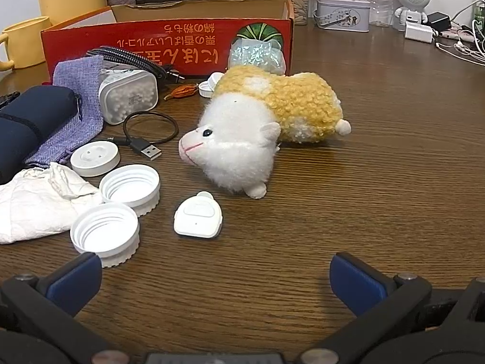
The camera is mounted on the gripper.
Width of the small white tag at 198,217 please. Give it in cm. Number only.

2.9

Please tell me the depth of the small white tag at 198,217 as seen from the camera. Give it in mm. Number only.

209

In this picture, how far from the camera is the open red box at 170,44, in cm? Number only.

40.6

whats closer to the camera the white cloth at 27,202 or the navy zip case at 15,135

white cloth

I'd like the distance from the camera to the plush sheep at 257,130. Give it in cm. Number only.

22.6

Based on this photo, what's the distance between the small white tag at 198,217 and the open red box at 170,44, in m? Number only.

0.267

